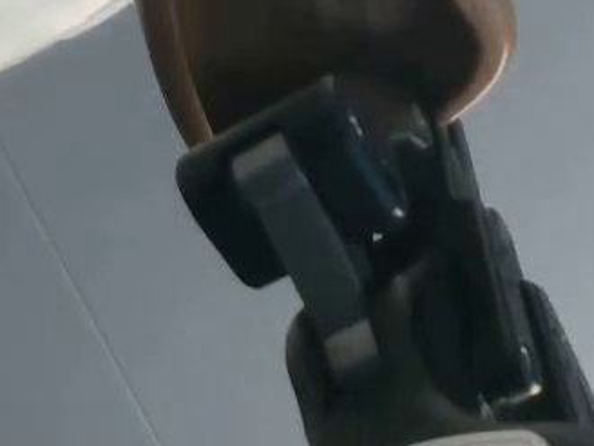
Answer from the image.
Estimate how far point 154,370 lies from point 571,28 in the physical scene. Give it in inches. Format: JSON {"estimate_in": 24.6}
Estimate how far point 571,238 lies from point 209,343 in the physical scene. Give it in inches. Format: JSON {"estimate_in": 17.4}
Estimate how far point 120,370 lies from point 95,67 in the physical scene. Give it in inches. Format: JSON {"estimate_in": 14.3}
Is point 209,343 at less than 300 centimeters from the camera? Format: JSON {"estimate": true}
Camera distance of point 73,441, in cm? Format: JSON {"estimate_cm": 133.9}
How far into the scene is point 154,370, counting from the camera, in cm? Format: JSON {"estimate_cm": 132.8}
